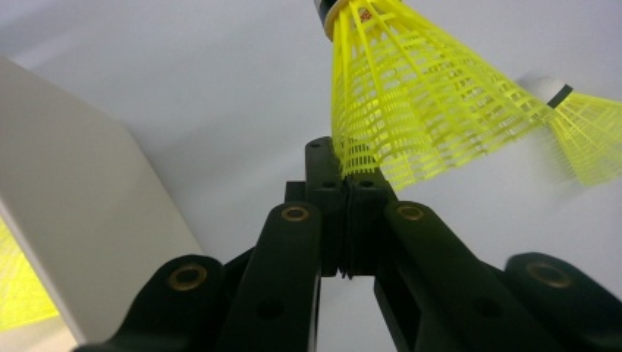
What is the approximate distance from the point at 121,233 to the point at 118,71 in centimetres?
15.3

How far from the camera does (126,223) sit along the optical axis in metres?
0.123

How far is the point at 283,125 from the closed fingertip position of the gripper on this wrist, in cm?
12.6

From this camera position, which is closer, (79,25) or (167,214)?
(167,214)

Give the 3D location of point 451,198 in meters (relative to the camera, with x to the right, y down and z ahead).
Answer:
(0.105, 0.017, 0.238)

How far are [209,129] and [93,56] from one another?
9.2 centimetres

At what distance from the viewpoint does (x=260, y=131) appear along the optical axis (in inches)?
8.88

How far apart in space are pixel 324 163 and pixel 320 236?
34 millimetres

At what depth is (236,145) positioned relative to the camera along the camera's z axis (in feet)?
0.732

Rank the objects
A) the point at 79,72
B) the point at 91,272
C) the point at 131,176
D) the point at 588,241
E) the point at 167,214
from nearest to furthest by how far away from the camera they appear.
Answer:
1. the point at 91,272
2. the point at 131,176
3. the point at 167,214
4. the point at 79,72
5. the point at 588,241

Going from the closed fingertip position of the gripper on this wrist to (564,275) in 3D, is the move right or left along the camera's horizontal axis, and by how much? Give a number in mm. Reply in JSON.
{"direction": "right", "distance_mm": 44}

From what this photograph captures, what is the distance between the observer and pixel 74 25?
0.707 feet

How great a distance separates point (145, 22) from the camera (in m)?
0.221

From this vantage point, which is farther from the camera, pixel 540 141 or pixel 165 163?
pixel 540 141

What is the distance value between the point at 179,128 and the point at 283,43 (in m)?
0.096

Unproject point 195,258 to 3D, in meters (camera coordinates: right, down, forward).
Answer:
(-0.024, 0.017, 0.066)

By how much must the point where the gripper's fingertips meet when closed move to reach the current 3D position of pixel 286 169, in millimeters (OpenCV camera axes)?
(-22, 0, 118)

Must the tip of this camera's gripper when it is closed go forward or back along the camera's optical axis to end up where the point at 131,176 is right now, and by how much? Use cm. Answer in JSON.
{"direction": "forward", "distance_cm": 5.2}

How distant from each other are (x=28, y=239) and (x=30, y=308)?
0.439 feet

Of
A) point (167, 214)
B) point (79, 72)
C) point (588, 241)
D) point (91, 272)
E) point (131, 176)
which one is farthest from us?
point (588, 241)

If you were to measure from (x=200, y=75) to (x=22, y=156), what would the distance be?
0.500ft

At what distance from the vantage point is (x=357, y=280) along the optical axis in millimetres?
227

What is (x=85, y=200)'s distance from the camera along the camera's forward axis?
0.340 ft

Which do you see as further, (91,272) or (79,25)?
(79,25)

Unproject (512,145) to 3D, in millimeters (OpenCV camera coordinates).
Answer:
(157, -24, 246)

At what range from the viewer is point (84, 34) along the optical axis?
0.216 metres

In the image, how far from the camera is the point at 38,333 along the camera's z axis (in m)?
0.196
